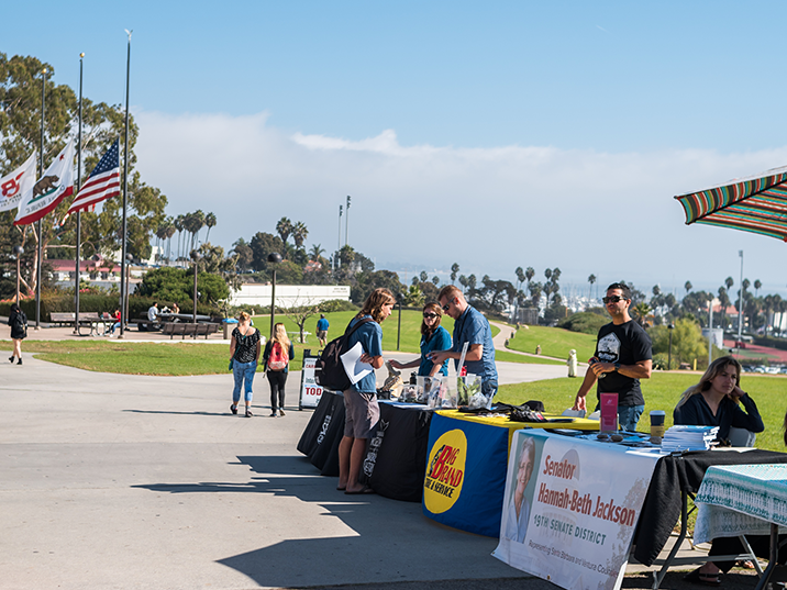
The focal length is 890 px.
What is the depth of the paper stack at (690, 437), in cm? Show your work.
Edges: (662, 439), (717, 436)
True span ~ 35.0 cm
Apparent span = sqrt((717 - 662)**2 + (439 - 436)**2) = 55 px
Distance from the camera = focal length * true span / apparent span = 890 * 35.0 / 55 = 566.4 cm
